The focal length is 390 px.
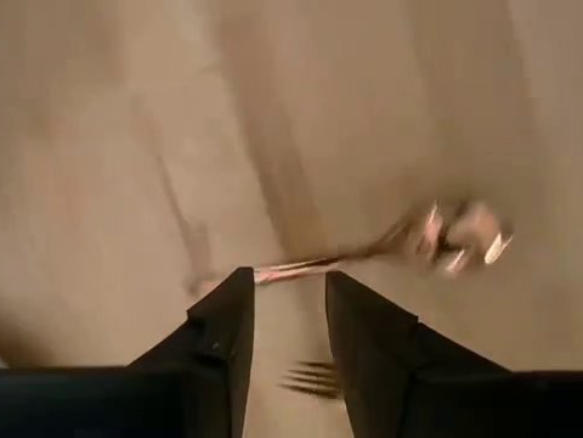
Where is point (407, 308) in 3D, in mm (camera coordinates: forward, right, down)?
(217, 62, 48)

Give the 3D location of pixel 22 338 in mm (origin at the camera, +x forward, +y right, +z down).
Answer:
(214, -155, 69)

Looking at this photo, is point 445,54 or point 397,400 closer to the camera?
point 397,400

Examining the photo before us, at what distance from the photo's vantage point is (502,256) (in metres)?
0.22

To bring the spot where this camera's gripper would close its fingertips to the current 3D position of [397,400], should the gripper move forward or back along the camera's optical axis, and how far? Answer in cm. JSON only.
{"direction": "back", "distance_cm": 4.0}

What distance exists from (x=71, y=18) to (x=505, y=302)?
0.908 ft

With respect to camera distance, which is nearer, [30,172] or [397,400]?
[397,400]

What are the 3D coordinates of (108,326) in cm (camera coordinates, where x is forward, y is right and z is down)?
(21.4, -10.3, 6.1)

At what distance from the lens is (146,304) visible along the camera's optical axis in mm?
214

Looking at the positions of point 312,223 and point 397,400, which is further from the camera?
point 312,223

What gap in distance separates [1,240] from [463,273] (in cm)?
25.5

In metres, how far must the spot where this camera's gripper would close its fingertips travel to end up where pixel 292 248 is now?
0.10

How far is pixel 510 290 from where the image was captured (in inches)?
8.54

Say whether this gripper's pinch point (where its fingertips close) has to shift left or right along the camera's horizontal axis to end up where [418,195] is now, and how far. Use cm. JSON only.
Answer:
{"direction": "right", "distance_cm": 6.4}

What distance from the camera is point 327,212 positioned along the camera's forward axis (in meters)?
0.21

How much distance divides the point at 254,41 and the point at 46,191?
13.9cm

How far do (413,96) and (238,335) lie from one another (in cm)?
17.8

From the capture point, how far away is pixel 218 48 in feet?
0.67

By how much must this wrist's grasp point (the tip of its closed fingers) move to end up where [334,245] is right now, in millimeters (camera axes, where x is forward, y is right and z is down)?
(103, 21, -6)

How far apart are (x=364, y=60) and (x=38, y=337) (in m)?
0.24

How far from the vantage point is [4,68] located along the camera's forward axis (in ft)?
0.66

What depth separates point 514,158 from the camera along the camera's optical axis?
0.695 feet

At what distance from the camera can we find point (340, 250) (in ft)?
0.70

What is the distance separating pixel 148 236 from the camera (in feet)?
0.69

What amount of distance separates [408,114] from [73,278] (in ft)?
0.66
